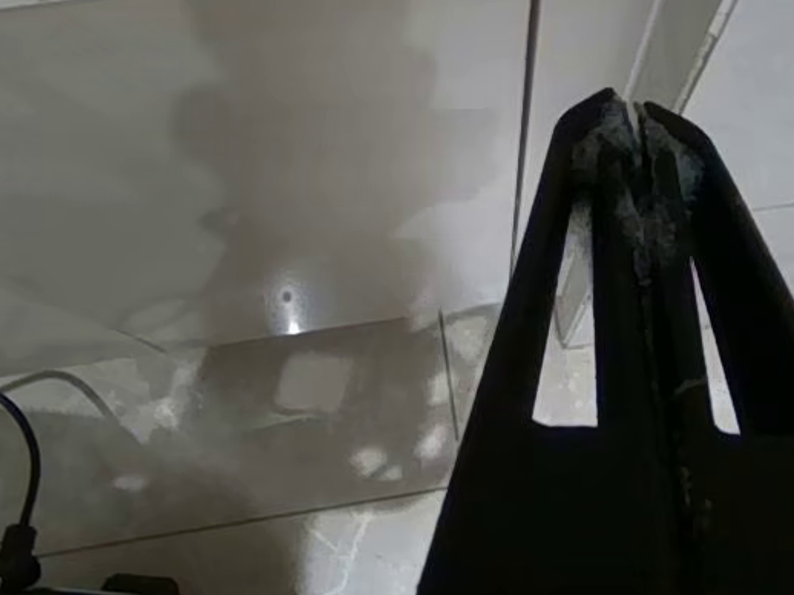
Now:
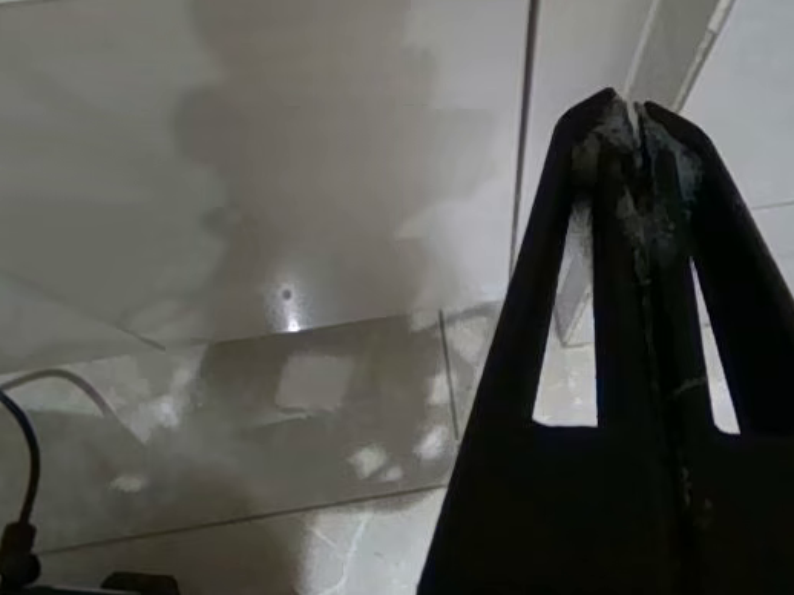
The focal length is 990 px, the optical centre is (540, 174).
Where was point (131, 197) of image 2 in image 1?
[131, 200]
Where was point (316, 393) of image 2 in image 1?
[316, 394]
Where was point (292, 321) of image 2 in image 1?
[291, 323]
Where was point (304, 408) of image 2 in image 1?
[304, 410]
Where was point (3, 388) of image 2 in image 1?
[3, 390]
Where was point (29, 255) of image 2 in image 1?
[30, 257]
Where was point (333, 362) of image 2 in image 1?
[333, 364]
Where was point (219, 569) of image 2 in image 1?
[220, 571]
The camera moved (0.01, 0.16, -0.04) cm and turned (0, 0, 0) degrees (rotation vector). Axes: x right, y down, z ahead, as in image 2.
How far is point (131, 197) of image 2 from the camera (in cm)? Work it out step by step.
Same point in image 1: (131, 200)
Lens distortion: small
With the camera's turn undone = (131, 200) rotated by (0, 0, 0) degrees = (131, 200)
Disparity in y = 200 - 197 = 3 px, too small to triangulate
Estimated depth ≈ 53.6 cm
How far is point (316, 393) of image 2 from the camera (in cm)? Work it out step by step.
Same point in image 1: (316, 394)
Lens distortion: small
With the camera's turn undone = (316, 394) rotated by (0, 0, 0) degrees = (316, 394)
Disparity in y = 394 - 393 = 1 px, too small to triangulate
Estimated depth ≈ 100.3 cm
